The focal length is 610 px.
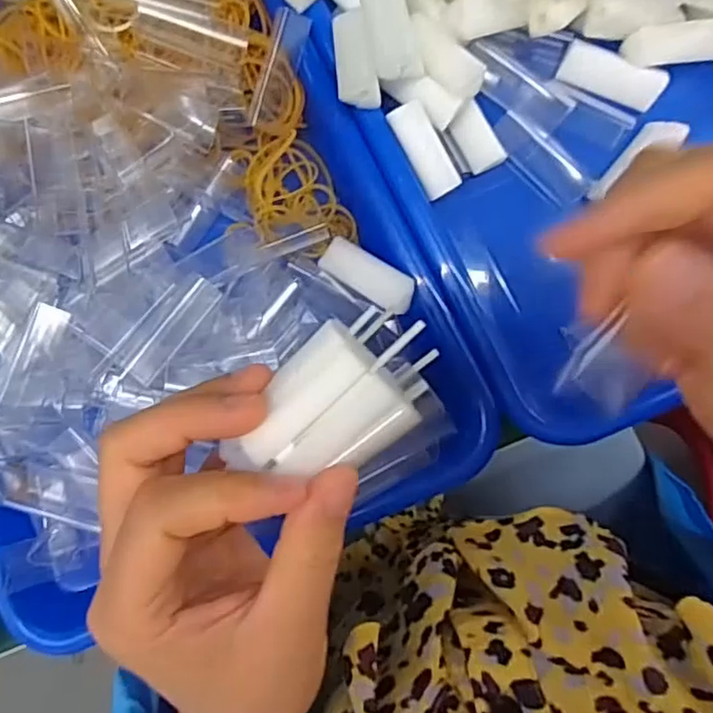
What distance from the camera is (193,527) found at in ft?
0.54

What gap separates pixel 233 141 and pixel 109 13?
85 millimetres

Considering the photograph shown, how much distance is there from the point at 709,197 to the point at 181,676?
0.19 meters

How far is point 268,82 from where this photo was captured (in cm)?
29.3

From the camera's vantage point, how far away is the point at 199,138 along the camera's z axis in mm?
296

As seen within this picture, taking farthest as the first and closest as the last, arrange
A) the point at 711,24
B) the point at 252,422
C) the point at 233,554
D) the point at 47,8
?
1. the point at 711,24
2. the point at 47,8
3. the point at 233,554
4. the point at 252,422

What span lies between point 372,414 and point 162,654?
0.09m

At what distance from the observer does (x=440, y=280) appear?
290 mm

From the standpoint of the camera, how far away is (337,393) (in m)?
0.18

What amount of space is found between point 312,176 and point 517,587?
205mm

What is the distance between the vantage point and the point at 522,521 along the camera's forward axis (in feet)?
0.95

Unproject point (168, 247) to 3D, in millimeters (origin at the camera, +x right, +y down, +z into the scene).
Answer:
(-94, -54, 287)

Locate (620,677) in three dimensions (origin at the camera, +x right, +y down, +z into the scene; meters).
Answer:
(0.082, 0.104, 0.229)

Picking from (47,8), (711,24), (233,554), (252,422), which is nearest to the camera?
(252,422)

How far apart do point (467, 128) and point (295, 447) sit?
0.19 metres

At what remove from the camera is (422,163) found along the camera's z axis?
291 millimetres

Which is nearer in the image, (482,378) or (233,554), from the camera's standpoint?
(233,554)

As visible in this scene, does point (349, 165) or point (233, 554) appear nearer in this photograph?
point (233, 554)

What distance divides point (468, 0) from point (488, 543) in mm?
238

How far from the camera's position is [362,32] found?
27.5 cm

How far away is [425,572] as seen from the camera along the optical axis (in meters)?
0.29

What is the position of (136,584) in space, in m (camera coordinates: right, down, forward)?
(-0.062, 0.063, 0.167)
